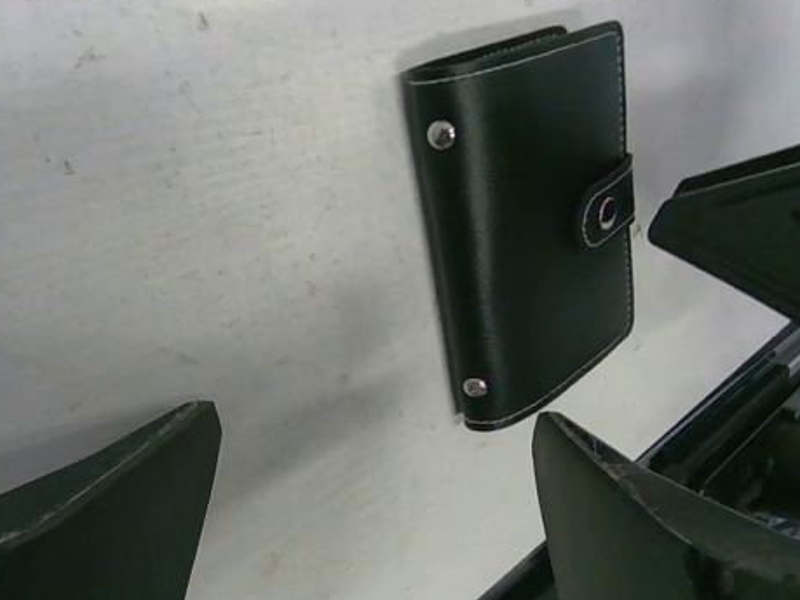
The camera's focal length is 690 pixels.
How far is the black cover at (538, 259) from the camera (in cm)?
20.5
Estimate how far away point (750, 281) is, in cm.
17.7
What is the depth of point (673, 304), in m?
0.302
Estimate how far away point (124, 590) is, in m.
0.102
